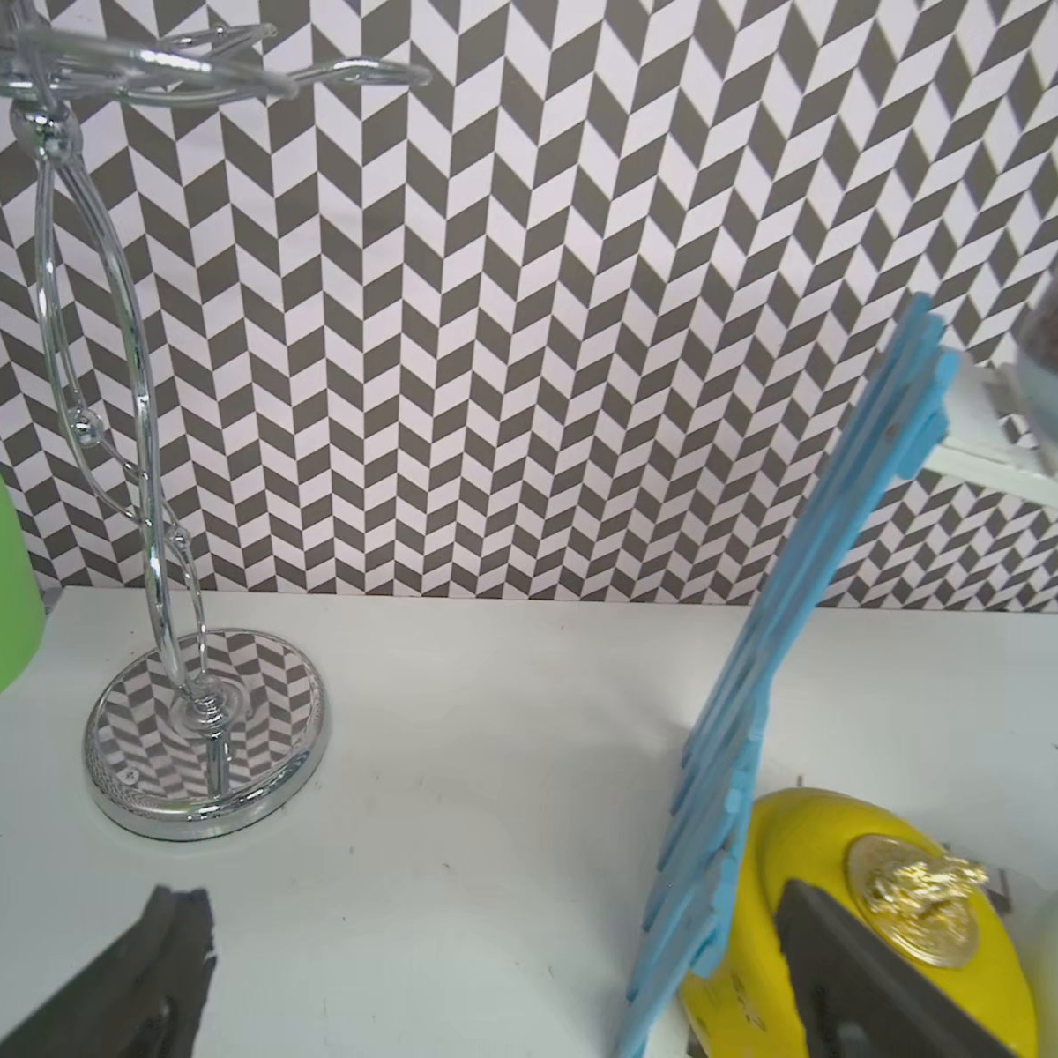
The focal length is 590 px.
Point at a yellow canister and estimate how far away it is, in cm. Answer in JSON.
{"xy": [827, 839], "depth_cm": 27.0}
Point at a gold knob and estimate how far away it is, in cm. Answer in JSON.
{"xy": [915, 890], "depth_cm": 24.5}
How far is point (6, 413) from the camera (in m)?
0.411
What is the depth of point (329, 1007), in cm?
29.5
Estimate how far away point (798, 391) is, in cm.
45.3
